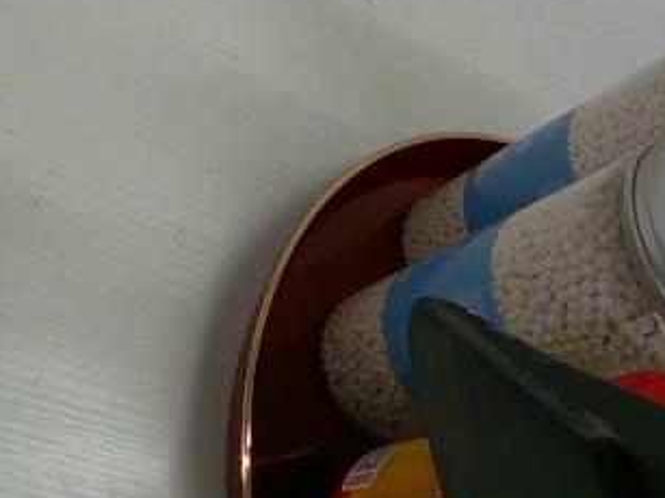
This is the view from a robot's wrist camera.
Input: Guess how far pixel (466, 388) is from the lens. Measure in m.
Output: approx. 0.126 m
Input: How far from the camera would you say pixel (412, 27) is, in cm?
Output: approx. 43.1 cm
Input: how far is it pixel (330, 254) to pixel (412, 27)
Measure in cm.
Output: approx. 15.1 cm
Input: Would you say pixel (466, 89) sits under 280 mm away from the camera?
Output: no
